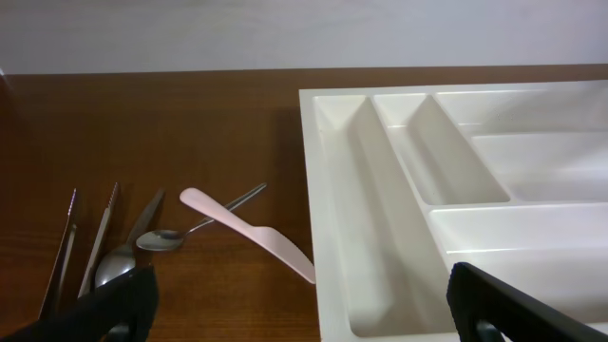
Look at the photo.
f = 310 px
For a person standing where the camera is and facing the same way, which hand, right or left, is farther from the tray near (457, 170)?
A: left B: right
Answer: A
To push the small spoon near (161, 240) aside, should the gripper travel along the left or right part of the frame?
A: right B: left
Answer: B
Would the NumPy slice img[:, img.shape[1] // 2:] include the small spoon near (161, 240)?
A: yes B: no
Answer: B
